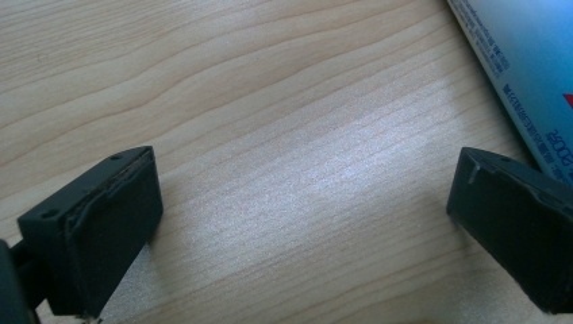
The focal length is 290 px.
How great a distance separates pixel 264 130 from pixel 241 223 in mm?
35

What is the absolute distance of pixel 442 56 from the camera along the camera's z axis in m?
0.124

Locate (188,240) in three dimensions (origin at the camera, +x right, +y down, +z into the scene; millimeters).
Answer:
(-31, 26, 94)

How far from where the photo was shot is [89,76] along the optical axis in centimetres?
11.8

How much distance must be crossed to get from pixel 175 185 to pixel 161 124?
0.083ft

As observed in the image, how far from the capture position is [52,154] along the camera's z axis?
10.5cm

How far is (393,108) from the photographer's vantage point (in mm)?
114

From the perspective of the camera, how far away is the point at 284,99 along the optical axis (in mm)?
115

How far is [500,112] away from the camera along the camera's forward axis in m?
0.114

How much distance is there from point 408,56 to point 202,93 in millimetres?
88

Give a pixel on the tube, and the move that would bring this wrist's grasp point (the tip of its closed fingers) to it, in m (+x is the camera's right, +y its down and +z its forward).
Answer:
[534, 66], offset (0.070, -0.037, -0.019)

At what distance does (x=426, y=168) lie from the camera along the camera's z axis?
0.105 metres

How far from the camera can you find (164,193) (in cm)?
10.0

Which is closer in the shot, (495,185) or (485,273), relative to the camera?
(495,185)

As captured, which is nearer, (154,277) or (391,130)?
(154,277)

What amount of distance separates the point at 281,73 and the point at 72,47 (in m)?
0.090

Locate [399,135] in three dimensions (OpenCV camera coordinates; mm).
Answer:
(43, -10, 110)

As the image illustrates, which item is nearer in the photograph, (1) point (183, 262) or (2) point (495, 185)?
(2) point (495, 185)
